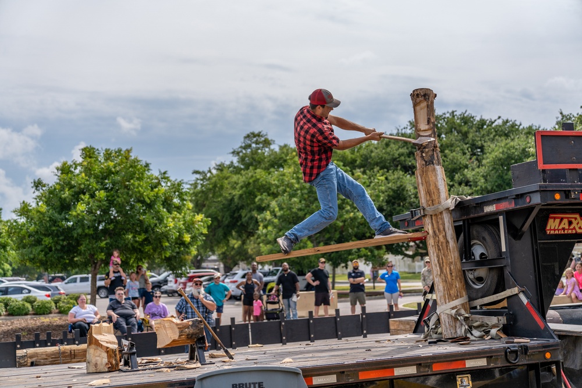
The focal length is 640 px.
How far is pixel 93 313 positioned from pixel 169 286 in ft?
92.1

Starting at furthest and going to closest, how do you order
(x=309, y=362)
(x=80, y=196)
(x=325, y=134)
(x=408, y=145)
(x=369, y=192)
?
(x=408, y=145)
(x=369, y=192)
(x=80, y=196)
(x=325, y=134)
(x=309, y=362)

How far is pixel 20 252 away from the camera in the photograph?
1898cm

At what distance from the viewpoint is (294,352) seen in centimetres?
621

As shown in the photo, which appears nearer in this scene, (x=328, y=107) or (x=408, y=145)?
(x=328, y=107)

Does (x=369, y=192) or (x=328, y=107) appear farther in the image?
(x=369, y=192)

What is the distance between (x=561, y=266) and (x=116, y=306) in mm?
8951

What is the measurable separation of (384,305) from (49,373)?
20.8 metres

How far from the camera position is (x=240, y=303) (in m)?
32.2

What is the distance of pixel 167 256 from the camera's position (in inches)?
790

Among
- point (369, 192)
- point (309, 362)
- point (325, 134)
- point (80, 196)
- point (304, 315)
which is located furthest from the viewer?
point (369, 192)

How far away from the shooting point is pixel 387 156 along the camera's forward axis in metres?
39.1

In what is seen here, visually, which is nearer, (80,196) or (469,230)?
(469,230)

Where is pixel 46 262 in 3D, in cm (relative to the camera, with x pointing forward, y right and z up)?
(1886, -722, -201)

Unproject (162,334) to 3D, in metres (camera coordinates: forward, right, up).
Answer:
(6.30, -1.27, -1.39)

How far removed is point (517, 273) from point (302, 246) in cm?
2384

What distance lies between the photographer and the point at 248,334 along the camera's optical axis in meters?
10.9

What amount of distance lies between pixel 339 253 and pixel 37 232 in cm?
1634

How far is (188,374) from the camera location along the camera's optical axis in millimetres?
5191

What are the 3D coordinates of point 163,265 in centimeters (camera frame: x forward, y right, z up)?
(2212, -441, -248)

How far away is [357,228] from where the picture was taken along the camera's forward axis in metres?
31.0

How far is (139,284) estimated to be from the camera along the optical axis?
1697 cm

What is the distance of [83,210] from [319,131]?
13727 millimetres
